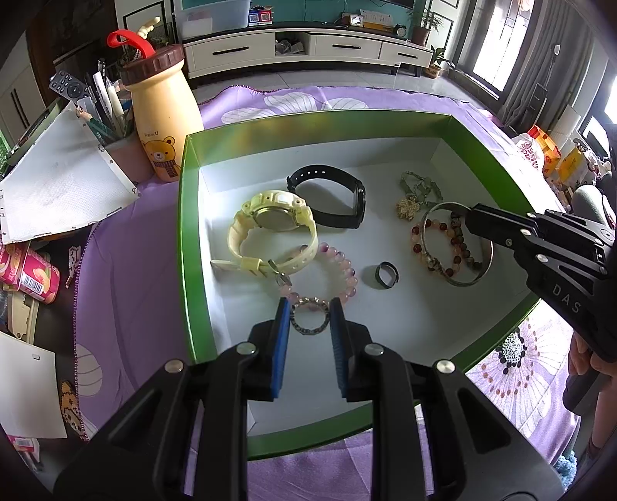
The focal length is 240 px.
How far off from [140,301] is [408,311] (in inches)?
8.47

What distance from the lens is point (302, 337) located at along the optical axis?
15.5cm

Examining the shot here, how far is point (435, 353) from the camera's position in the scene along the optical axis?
0.151 meters

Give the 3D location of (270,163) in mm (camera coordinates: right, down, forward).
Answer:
(-35, -73, 204)

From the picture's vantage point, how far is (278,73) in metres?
1.371

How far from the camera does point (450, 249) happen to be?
0.649 feet

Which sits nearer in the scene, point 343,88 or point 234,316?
point 234,316

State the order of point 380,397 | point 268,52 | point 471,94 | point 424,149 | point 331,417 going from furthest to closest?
1. point 471,94
2. point 268,52
3. point 424,149
4. point 331,417
5. point 380,397

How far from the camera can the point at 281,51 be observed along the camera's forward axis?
1250 mm

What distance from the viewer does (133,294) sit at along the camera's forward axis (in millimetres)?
157

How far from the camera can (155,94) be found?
141mm

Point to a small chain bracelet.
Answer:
(308, 327)

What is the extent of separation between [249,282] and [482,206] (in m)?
0.184

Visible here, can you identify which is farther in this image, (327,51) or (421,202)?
(327,51)

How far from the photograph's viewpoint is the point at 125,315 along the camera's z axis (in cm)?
14.7

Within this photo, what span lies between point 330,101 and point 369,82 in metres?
1.521

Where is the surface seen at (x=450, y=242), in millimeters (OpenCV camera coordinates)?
(139, -2, 202)

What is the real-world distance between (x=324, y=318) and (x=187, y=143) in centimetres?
16.2
